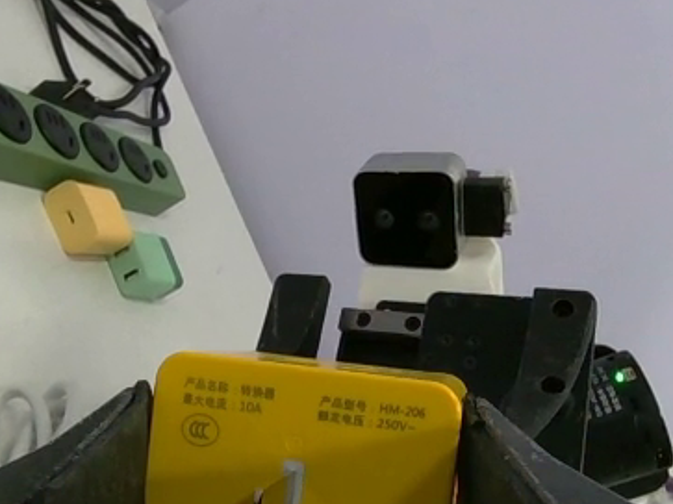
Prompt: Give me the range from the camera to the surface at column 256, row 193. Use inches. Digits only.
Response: 34.4

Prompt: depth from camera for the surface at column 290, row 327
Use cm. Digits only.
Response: 26.3

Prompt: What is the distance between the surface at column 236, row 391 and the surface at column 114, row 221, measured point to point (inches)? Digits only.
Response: 14.0

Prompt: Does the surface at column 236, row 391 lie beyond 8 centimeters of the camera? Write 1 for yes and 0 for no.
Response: 1

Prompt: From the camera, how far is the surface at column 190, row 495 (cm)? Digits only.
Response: 13.2

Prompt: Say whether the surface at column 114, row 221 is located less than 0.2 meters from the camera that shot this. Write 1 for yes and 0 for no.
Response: 0

